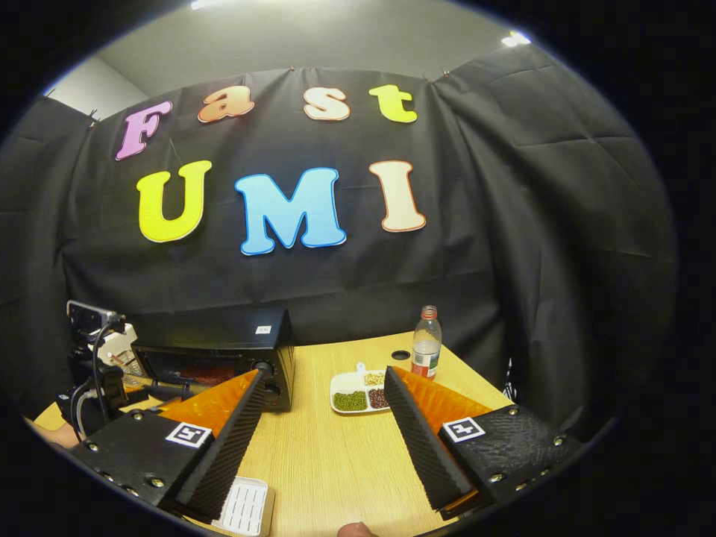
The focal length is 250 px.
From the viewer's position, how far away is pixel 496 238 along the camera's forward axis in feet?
2.393

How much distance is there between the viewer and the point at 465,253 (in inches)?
31.04

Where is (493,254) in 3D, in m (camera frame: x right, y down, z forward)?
(0.487, -0.057, 0.762)

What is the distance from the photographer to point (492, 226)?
0.737 meters

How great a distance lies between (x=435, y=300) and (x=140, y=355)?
2.771 ft

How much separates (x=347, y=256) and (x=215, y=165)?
1.858 feet

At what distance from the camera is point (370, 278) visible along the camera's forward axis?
744 mm

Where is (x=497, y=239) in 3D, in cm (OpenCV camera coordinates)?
(48.7, -11.4, 72.5)

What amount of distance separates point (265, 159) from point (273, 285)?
1.522 feet

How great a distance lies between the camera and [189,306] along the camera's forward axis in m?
0.651

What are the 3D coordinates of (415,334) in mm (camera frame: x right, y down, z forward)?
(116, 146, 452)

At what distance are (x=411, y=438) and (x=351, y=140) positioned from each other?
0.864 meters

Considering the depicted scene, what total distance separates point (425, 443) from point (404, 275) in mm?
703

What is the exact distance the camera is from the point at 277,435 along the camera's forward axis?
0.321 m

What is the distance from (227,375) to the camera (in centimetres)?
35.2

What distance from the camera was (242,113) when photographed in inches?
24.78

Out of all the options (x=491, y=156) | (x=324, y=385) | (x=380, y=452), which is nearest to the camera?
(x=380, y=452)

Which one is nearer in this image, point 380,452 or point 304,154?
point 380,452

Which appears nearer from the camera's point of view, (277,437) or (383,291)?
(277,437)

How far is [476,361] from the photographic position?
2.511ft

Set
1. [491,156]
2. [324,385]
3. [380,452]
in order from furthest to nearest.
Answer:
[491,156] > [324,385] > [380,452]

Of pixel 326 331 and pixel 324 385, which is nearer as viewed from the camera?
pixel 324 385

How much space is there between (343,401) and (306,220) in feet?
1.847
